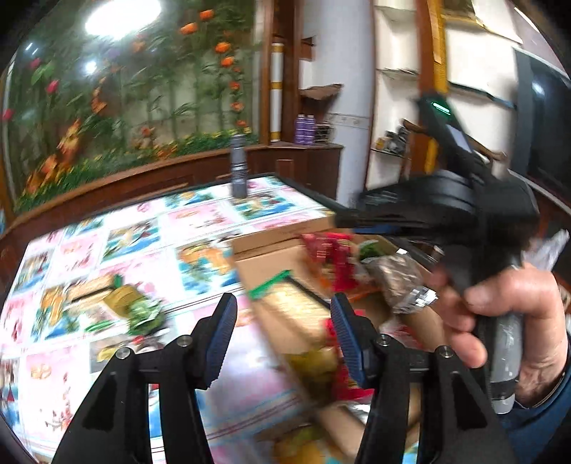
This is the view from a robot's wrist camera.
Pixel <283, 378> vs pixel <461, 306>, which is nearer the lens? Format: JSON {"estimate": "pixel <461, 306>"}
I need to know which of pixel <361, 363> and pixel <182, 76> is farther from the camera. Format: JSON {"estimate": "pixel <182, 76>"}
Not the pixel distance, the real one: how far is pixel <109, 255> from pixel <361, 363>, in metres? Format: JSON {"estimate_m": 0.421}
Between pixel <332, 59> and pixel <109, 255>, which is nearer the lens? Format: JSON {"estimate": "pixel <109, 255>"}
